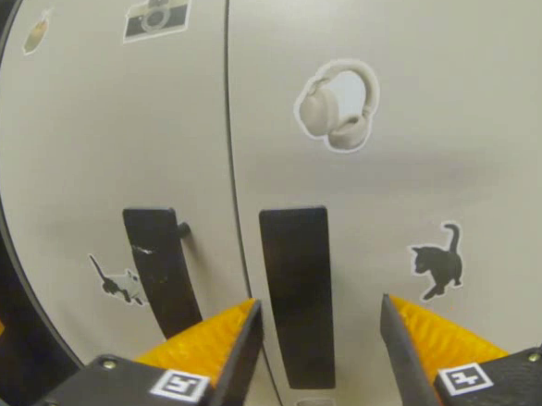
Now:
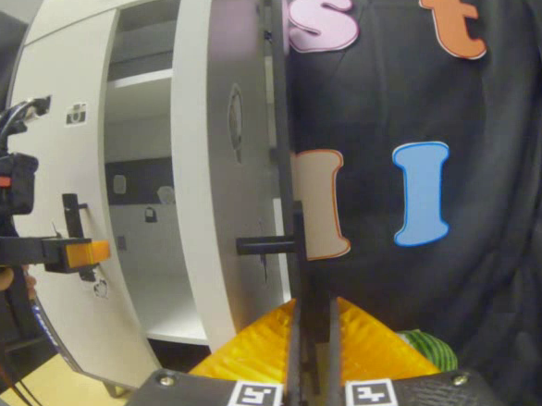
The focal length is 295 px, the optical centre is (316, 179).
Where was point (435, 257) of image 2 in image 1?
out of view
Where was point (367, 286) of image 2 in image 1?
hidden
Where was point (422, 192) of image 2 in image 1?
out of view
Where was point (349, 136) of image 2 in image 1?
hidden
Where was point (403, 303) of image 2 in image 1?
hidden
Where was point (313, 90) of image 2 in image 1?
hidden
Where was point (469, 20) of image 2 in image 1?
out of view
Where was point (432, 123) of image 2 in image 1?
out of view
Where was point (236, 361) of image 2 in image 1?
on the gripper
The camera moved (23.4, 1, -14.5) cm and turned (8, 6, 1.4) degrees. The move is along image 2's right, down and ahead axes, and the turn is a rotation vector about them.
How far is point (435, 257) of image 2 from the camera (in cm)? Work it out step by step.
Match in image 1: out of view, so can't triangulate
Depth ~ 77.8 cm
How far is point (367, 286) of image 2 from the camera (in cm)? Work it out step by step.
Match in image 1: hidden, so can't triangulate
Depth ~ 77.8 cm
